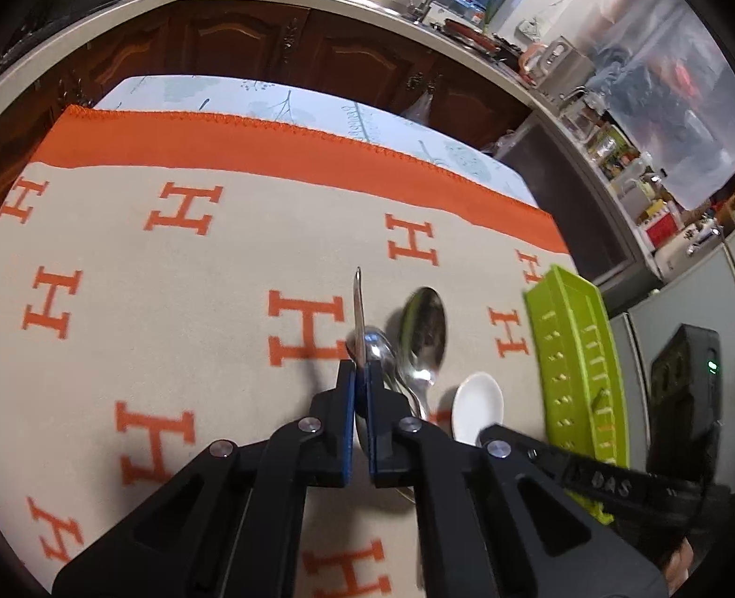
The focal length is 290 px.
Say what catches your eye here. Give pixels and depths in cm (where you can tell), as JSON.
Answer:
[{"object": "metal spoon", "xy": [358, 309]}, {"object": "white ceramic spoon", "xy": [475, 404], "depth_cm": 17.8}]

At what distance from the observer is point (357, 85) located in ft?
2.18

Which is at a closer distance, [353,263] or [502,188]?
[353,263]

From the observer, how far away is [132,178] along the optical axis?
152 millimetres

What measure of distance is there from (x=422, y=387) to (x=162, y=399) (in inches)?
5.54

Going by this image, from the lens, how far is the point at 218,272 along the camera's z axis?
0.16 m

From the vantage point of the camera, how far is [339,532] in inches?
4.67

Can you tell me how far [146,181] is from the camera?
0.513 feet

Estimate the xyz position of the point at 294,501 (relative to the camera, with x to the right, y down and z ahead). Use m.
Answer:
(-0.016, 0.046, 0.053)

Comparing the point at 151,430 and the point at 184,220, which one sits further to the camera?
the point at 184,220

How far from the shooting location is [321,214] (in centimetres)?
20.6

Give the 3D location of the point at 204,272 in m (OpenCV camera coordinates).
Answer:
(-0.096, -0.015, 0.152)

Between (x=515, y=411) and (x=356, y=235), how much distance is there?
0.19m

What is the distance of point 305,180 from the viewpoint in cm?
21.6

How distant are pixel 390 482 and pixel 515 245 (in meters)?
0.32

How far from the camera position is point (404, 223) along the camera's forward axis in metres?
0.24

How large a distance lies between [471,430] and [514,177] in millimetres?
443

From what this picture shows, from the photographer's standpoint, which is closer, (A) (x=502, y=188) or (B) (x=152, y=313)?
(B) (x=152, y=313)
